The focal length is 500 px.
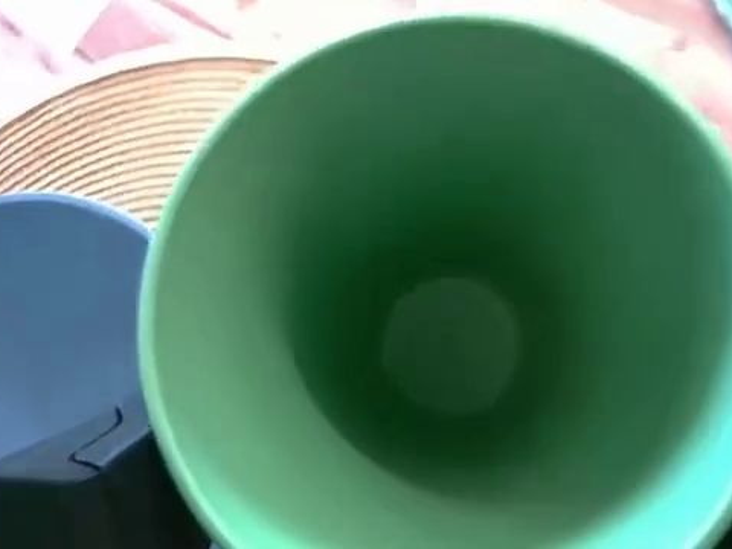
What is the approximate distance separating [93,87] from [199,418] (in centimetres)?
23.7

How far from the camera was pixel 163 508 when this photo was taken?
7.1cm

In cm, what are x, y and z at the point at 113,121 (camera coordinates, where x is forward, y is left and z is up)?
(24.2, 11.9, 7.3)

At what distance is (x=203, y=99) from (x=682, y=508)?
0.236 m

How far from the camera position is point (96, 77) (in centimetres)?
24.9

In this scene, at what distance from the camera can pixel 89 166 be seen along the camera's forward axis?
24.1cm

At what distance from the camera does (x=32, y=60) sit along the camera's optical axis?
0.866ft

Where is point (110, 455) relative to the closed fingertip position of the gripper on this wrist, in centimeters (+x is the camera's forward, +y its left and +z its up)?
(-4.6, 4.9, -0.3)

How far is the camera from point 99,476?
0.058 m

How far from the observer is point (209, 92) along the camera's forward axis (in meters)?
0.234

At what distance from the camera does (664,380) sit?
74mm

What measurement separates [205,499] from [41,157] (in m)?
0.246

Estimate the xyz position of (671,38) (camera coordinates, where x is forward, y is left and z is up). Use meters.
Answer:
(0.194, -0.126, 0.097)

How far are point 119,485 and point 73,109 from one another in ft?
0.794

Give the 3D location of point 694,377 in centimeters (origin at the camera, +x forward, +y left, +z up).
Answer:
(6.8, -4.8, -1.5)

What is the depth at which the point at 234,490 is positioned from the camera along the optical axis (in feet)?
0.215

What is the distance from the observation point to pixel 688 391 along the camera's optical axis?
0.225 ft

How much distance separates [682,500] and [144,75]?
266 mm
